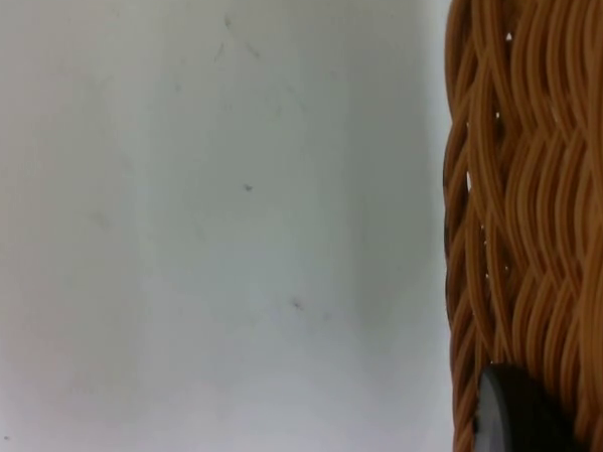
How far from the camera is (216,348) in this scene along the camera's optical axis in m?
0.27

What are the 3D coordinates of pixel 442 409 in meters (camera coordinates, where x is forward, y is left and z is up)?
(0.338, -0.077, -0.100)

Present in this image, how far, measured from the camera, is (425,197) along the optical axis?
32.9cm

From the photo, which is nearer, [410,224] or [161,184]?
[161,184]

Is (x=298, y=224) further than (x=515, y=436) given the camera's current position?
Yes

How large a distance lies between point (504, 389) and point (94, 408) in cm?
17.7

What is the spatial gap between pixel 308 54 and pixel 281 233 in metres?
0.08

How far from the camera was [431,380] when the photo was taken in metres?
0.33

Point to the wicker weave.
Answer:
(535, 216)

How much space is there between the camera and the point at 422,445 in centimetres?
33.1

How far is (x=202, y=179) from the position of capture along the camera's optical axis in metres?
0.27

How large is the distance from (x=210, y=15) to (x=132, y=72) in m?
0.04

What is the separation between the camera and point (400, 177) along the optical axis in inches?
12.59

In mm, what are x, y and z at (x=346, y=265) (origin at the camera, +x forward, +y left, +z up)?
(304, -22, -19)

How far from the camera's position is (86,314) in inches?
9.59

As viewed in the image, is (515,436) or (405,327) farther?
(405,327)

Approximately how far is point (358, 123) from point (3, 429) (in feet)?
0.67

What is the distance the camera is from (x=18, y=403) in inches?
9.13
